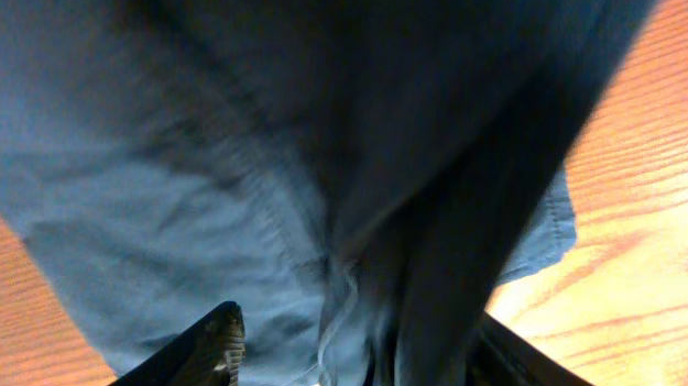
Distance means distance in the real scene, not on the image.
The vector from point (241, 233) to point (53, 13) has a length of 126 mm.
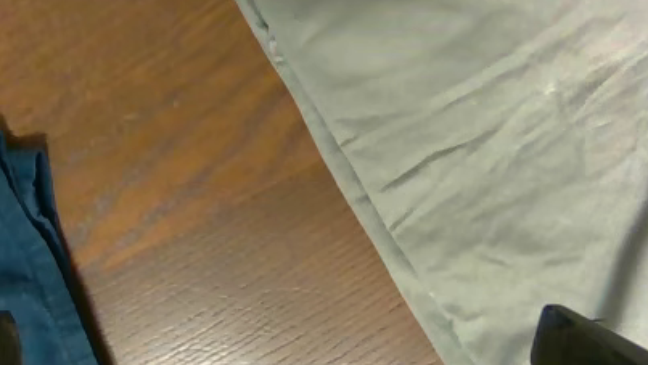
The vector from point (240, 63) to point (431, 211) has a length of 126 mm.
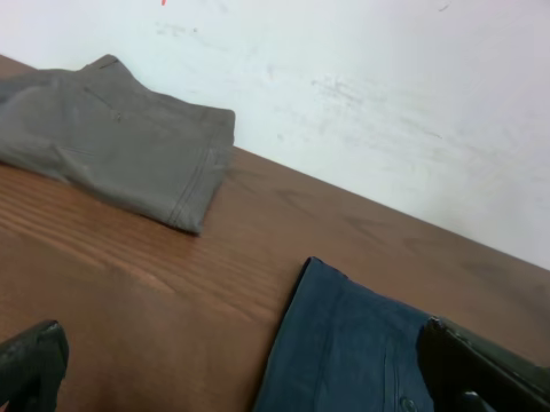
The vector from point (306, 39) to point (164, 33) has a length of 200 mm.
